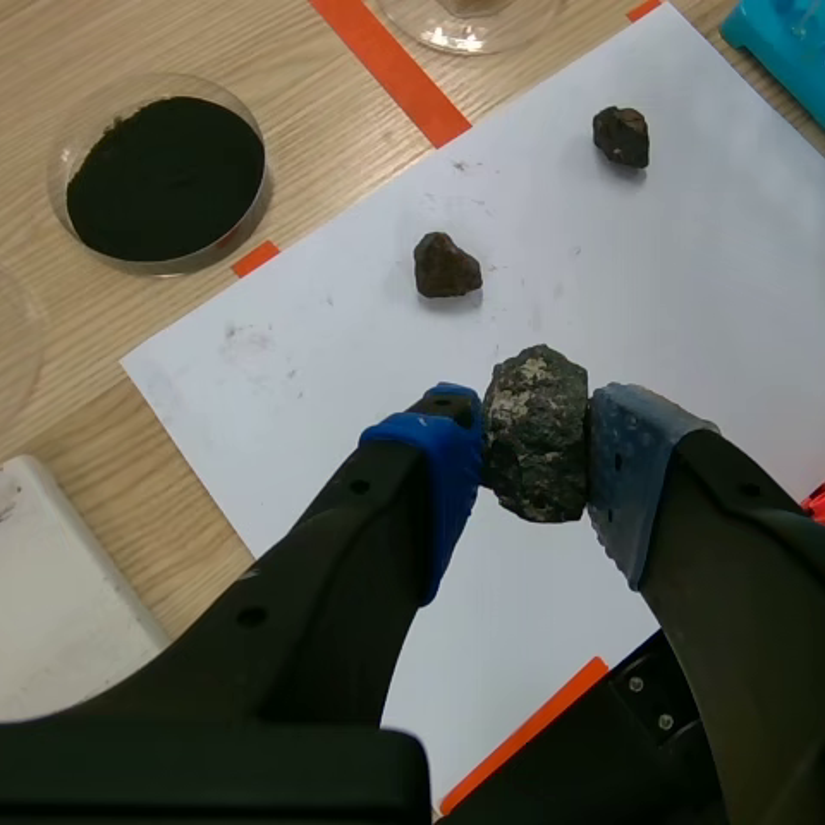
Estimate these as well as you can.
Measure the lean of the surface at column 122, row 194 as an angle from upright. 89°.
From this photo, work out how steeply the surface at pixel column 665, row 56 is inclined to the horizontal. 0°.
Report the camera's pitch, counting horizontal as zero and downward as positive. 75°.
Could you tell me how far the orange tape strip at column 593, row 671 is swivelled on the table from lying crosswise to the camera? 39°.
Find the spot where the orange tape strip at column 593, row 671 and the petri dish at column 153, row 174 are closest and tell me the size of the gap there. 215 millimetres.
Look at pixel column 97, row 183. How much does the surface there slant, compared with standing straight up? 88°.
